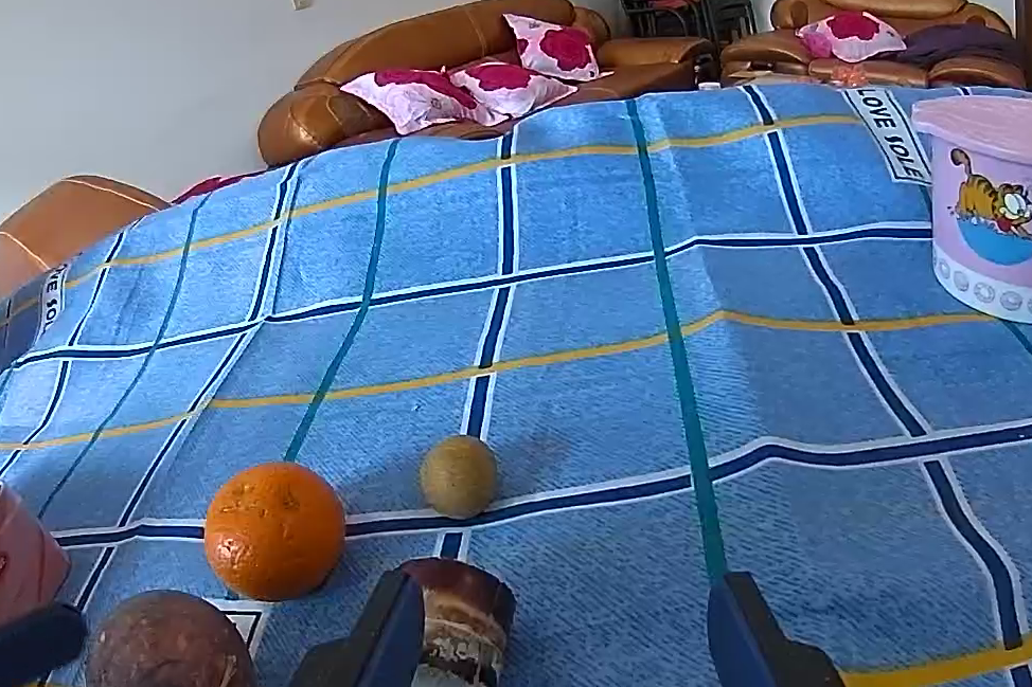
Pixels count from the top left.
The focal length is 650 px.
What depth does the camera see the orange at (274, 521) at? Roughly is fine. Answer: Depth: 18 cm.
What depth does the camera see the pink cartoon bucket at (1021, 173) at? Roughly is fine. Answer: Depth: 19 cm.
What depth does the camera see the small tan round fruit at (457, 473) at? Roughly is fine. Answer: Depth: 20 cm.
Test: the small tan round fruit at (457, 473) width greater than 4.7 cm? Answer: No.
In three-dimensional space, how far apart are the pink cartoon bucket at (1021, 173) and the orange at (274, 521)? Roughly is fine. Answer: Close to 29 cm.
